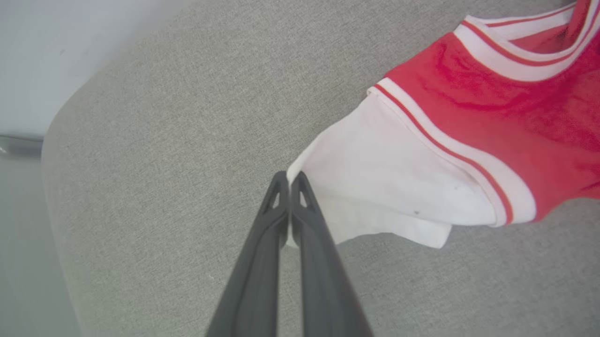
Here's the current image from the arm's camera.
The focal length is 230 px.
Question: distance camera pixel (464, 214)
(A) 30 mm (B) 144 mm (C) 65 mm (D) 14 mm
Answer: (B) 144 mm

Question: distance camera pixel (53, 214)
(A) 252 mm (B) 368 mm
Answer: (A) 252 mm

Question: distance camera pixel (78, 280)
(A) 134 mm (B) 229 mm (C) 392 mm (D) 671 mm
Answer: (B) 229 mm

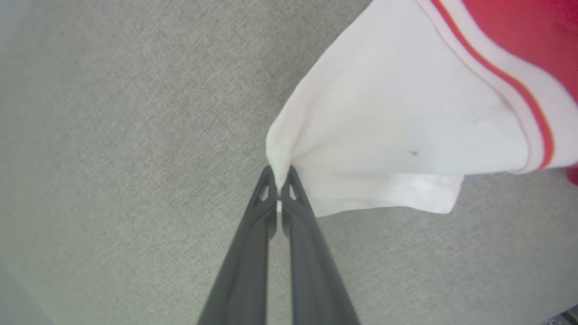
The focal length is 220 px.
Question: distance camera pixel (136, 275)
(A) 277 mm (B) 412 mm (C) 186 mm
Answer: (C) 186 mm

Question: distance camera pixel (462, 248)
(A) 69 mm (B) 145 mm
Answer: (B) 145 mm

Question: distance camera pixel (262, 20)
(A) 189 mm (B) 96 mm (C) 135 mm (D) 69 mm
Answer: (C) 135 mm

